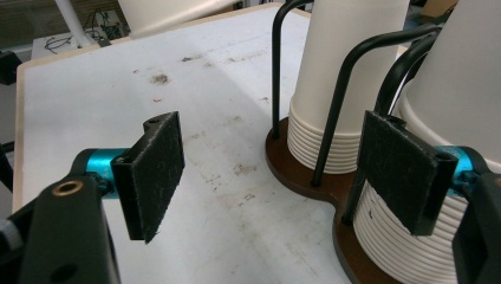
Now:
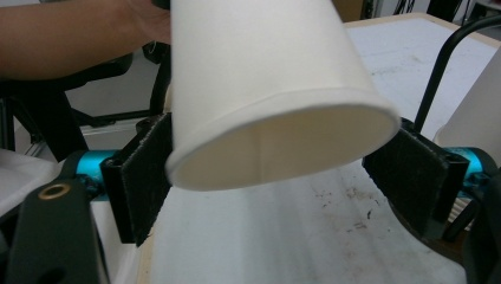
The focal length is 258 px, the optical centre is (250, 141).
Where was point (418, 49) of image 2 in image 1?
hidden
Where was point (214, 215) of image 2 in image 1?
hidden
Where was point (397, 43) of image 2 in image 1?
[260, 29]
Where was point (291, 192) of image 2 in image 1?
[181, 185]
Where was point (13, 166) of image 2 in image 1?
out of view
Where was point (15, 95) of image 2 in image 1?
out of view
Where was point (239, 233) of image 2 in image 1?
[132, 244]
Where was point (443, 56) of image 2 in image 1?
[274, 31]
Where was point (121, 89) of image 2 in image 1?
out of view
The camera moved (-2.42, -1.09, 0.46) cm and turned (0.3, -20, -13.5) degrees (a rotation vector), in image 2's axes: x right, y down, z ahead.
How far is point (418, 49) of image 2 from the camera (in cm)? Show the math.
In image 1: hidden, so can't triangulate
Depth ≈ 42.2 cm
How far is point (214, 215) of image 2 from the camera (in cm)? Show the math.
In image 1: hidden, so can't triangulate
Depth ≈ 21.9 cm
